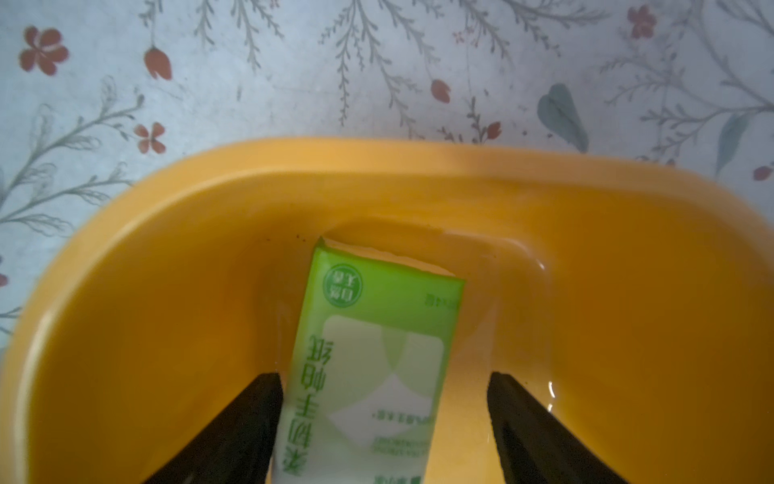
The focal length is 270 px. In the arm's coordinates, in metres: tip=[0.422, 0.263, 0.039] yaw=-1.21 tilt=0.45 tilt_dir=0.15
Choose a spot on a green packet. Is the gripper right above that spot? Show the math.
Green packet: at (380, 309)
Going straight down, the gripper lands at: (385, 392)
Offset right in the image ~ -0.003 m
Offset up in the image ~ 0.030 m
Image right, in the arm's axes = (cos(yaw), sin(yaw)) = (cos(-1.21), sin(-1.21)) = (0.353, -0.936)
Image up, in the arm's axes = (-sin(yaw), cos(yaw)) = (0.936, 0.353)
Move = offset right * image right + offset up * image up = -0.003 * (0.353, -0.936) + 0.030 * (0.936, 0.353) = (0.027, 0.013) m
New position = tip + move = (0.422, 0.263) + (0.027, 0.013) = (0.449, 0.276) m
Distance to move = sqrt(0.027**2 + 0.013**2) = 0.030 m
Lined up (within 0.02 m)? 0.030 >= 0.02, so no
